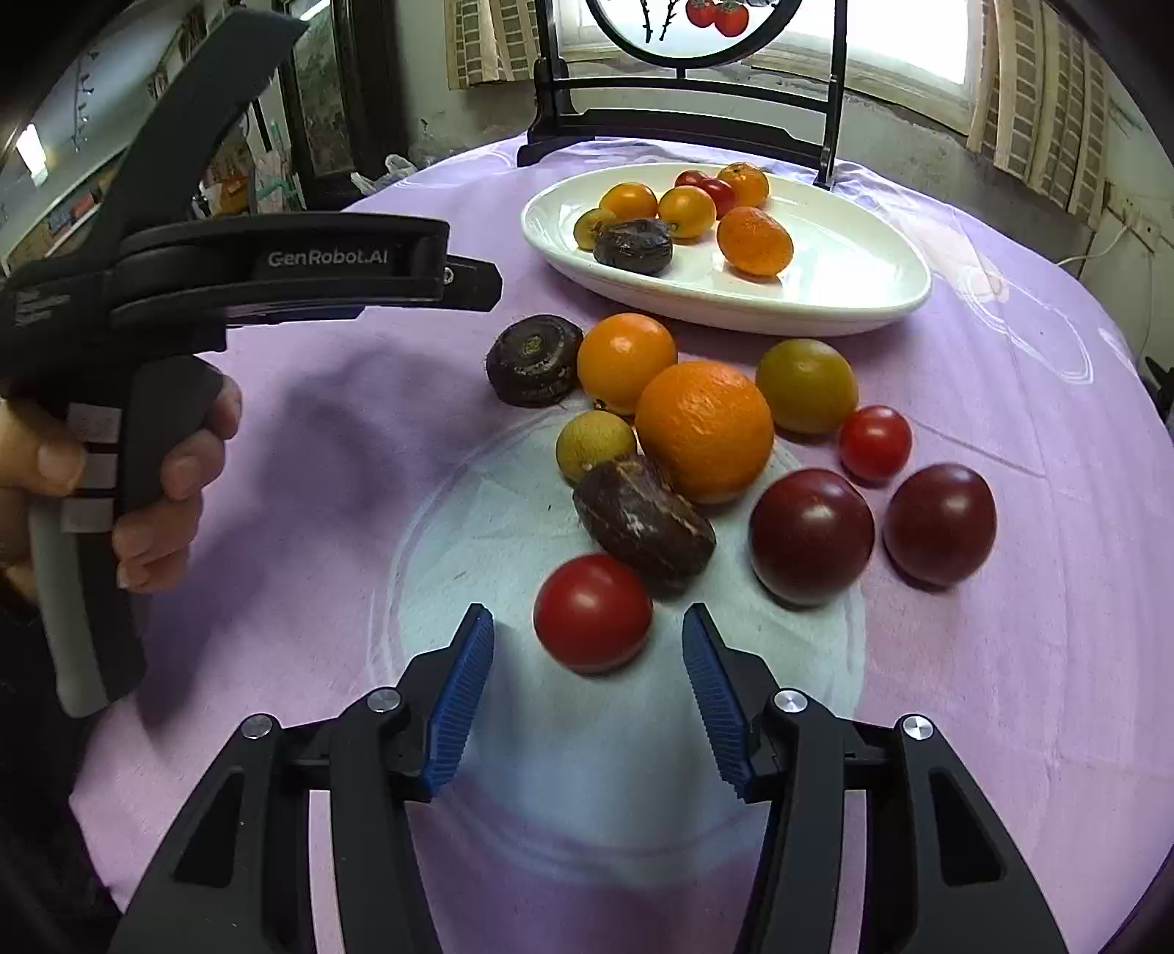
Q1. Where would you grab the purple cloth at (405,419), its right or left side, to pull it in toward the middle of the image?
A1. right

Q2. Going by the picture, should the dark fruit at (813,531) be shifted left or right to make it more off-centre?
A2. right

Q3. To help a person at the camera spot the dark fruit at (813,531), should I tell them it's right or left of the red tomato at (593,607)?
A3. right

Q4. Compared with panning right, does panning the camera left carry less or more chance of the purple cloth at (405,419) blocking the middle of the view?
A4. more

